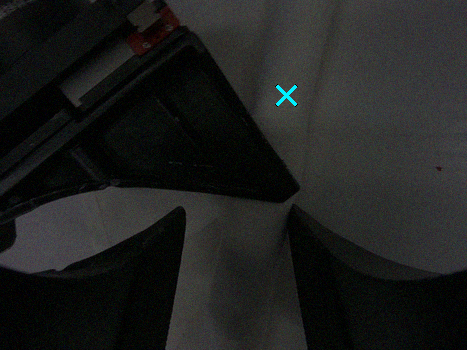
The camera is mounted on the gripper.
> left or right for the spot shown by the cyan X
right
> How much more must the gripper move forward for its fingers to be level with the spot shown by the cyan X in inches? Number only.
1.5
